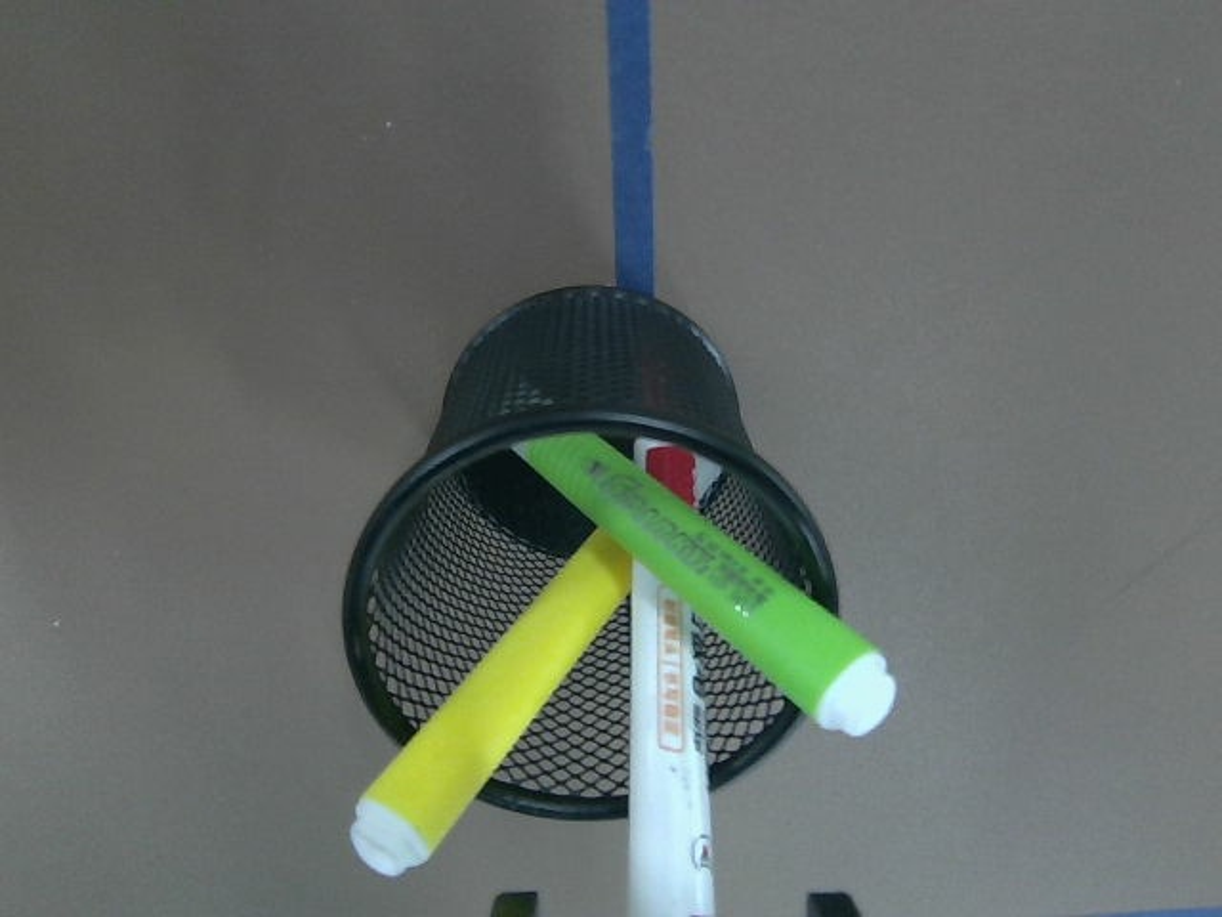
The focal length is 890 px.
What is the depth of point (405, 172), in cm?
21.6
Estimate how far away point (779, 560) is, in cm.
17.7
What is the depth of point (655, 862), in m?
0.133
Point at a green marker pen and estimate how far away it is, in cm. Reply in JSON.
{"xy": [829, 669], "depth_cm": 13.3}
